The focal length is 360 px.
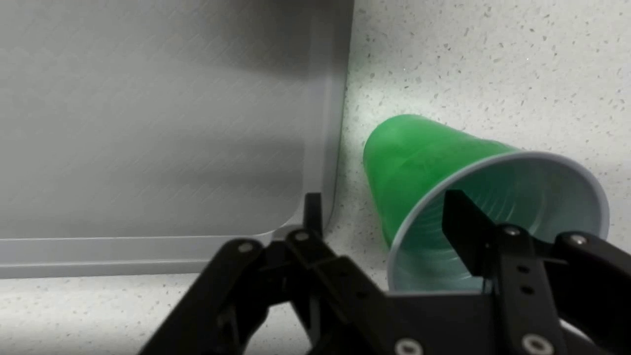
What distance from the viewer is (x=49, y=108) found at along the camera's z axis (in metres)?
0.208

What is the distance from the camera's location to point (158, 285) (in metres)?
0.269

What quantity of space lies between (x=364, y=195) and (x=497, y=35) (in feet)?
0.441

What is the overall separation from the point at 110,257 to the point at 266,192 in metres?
0.115

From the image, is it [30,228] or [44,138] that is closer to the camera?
[44,138]

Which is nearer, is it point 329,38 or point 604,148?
point 329,38

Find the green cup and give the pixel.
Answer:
(408, 153)

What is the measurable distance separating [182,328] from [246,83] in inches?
6.36

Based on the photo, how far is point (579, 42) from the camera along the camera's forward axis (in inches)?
9.24

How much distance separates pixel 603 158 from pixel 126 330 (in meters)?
0.391

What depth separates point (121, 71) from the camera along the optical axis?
0.671 feet

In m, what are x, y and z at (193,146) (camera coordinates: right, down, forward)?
(-0.079, -0.017, 0.227)

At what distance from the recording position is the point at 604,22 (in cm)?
23.1

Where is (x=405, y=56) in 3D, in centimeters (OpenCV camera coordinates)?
(5.4, -7.3, 22.5)

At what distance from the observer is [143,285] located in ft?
0.879

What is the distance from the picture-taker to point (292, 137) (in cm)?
23.3

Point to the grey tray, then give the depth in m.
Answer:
(197, 164), 0.233 m

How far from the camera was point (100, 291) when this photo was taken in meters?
0.265

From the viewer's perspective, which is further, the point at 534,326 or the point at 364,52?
the point at 364,52
